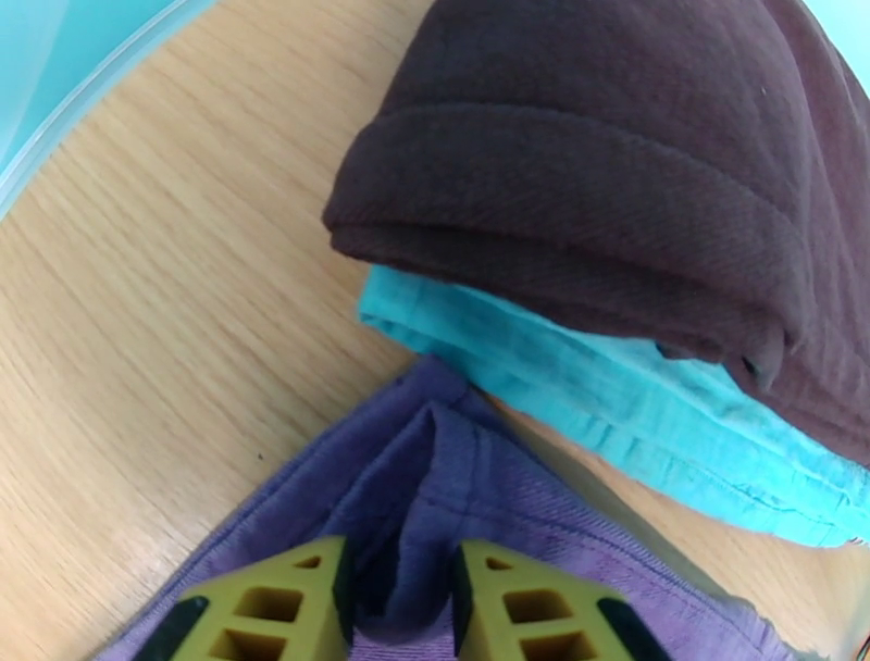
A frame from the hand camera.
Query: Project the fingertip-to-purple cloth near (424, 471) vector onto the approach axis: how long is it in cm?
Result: 1.8 centimetres
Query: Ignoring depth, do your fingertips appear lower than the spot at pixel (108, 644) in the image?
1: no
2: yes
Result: 1
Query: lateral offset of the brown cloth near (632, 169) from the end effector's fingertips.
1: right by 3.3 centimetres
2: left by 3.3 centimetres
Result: 1
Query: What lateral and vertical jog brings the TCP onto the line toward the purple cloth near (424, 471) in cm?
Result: right by 0.2 centimetres and up by 1.0 centimetres
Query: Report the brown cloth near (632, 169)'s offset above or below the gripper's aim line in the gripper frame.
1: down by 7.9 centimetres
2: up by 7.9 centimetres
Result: 2
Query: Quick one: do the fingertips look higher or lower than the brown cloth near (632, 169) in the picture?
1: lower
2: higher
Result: 1
